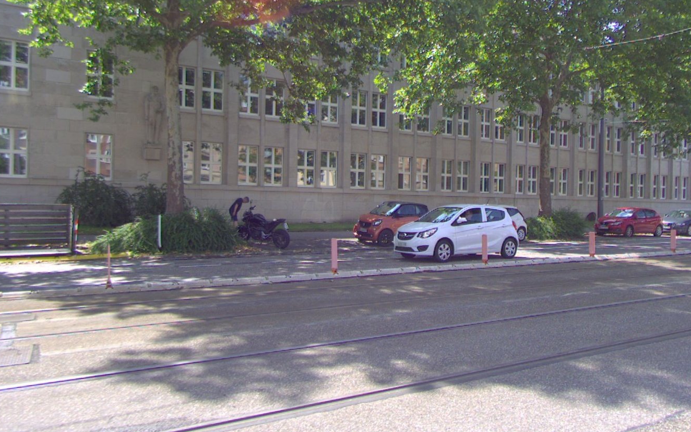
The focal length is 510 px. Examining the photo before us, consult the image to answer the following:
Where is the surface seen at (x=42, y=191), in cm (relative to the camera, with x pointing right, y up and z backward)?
(-1285, 103, -2186)

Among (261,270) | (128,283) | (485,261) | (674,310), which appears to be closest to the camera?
(674,310)

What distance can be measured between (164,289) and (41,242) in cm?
843

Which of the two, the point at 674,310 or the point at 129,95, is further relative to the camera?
the point at 129,95

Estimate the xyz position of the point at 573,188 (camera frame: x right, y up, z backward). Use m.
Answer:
(17.60, 2.04, -39.37)

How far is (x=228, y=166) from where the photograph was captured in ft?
84.6

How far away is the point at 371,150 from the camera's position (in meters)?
30.5

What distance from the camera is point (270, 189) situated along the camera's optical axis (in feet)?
88.3

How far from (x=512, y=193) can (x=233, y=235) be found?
2464cm

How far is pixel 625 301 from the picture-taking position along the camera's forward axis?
314 inches

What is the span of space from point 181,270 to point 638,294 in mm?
8577

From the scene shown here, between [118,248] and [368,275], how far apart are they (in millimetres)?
7800

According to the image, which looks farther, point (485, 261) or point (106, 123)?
point (106, 123)

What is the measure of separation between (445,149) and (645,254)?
19.3 m

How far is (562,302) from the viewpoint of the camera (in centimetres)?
771

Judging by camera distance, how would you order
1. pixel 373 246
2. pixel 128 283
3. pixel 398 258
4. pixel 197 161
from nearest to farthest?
pixel 128 283, pixel 398 258, pixel 373 246, pixel 197 161

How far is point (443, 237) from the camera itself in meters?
13.2

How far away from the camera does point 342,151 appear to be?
28993 mm

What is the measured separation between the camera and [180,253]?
14.5 metres

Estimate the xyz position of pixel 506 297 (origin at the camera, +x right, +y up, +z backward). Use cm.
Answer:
(251, -122, -802)

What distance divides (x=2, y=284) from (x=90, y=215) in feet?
37.7

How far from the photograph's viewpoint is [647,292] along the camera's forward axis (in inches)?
340

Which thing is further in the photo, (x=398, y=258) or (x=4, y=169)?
(x=4, y=169)
